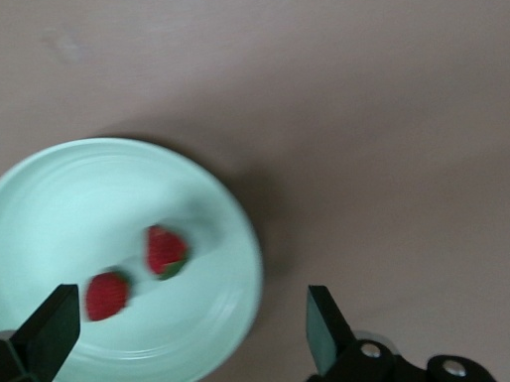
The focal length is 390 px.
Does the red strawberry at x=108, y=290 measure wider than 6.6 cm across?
no
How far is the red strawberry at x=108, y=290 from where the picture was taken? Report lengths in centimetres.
around 26.1 cm
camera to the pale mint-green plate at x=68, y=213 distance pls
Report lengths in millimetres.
around 273 mm
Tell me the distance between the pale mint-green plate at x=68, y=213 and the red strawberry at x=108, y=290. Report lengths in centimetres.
around 6.0 cm
